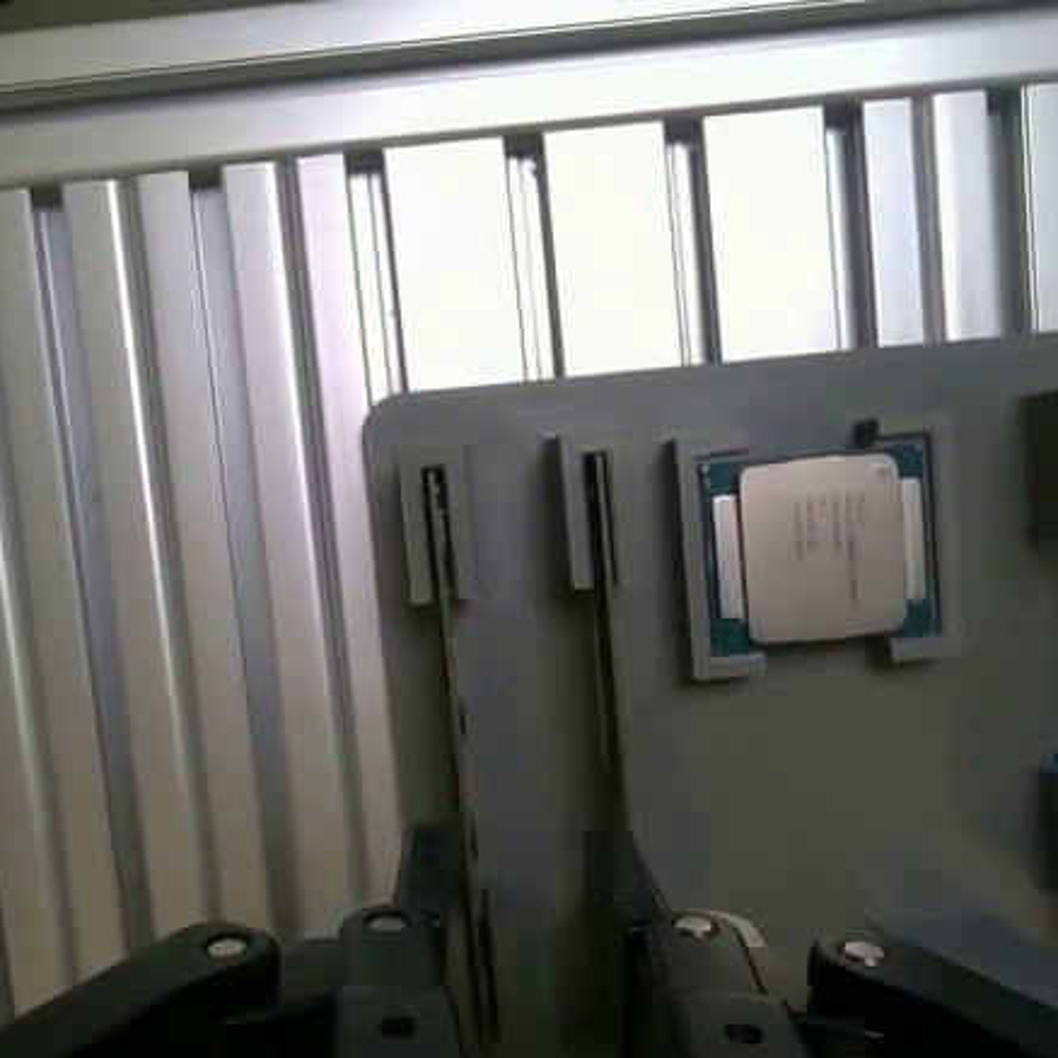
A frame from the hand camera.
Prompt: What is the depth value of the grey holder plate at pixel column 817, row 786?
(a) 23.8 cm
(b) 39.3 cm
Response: (a)

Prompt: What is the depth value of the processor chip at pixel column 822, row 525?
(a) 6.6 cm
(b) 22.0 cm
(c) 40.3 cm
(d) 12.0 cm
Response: (b)

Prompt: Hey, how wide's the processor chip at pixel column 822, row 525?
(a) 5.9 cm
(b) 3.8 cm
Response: (b)

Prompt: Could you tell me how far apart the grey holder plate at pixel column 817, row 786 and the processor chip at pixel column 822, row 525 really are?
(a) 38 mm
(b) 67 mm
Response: (b)

